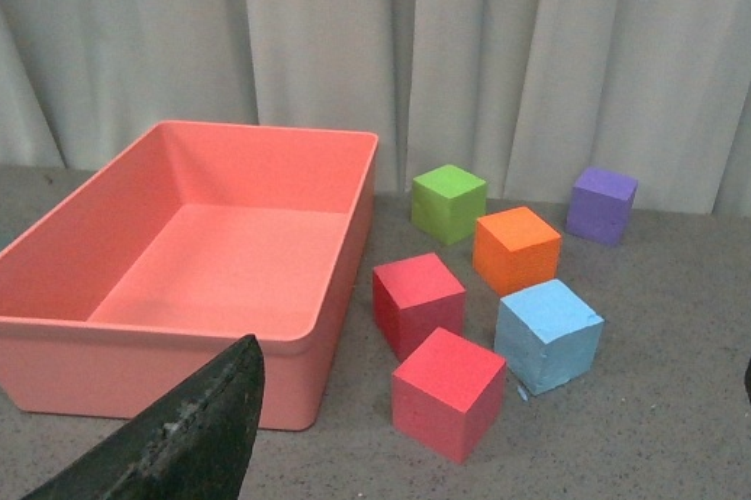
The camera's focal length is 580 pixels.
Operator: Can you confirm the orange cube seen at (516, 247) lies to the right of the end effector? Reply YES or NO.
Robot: YES
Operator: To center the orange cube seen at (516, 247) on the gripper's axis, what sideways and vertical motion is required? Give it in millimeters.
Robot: right: 55 mm, down: 196 mm
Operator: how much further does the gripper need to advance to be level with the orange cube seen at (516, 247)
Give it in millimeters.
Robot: 386 mm
